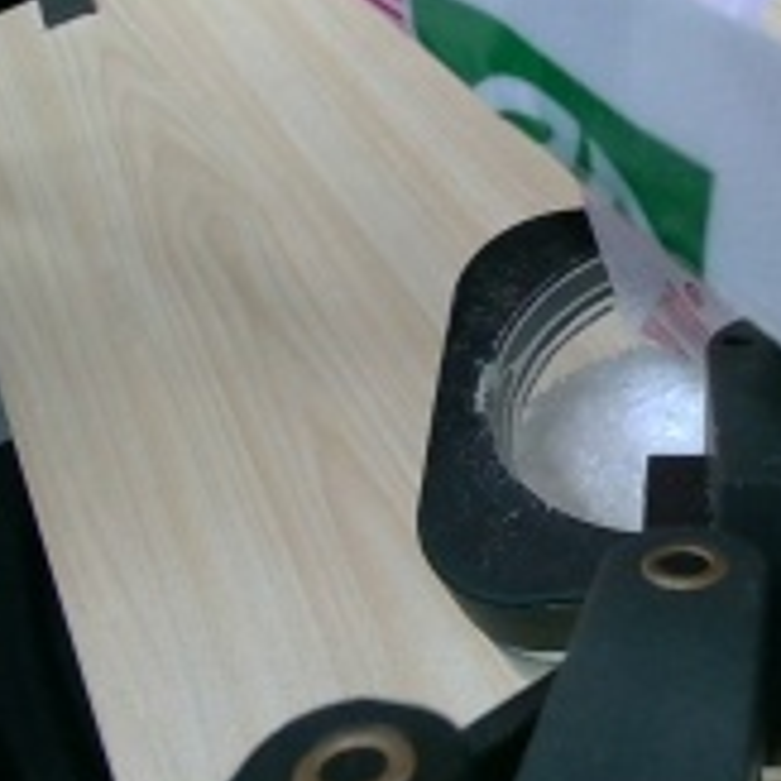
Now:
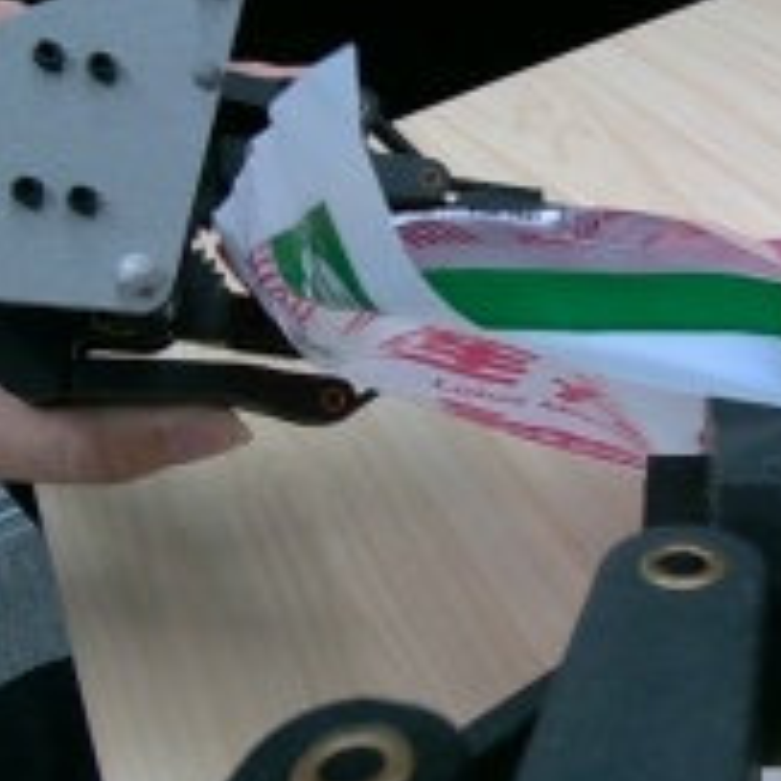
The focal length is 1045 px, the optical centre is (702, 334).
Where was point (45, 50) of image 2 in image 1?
out of view
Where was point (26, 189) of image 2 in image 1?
out of view
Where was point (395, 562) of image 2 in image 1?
[329, 291]
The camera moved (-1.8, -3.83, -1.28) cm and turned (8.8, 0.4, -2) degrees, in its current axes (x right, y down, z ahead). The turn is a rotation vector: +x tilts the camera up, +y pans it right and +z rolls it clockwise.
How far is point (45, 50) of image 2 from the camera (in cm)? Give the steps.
Same point in image 1: out of view, so can't triangulate
Depth by eye ≈ 15.1 cm
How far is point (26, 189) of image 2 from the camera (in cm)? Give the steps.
Same point in image 1: out of view, so can't triangulate
Depth by eye ≈ 14.9 cm
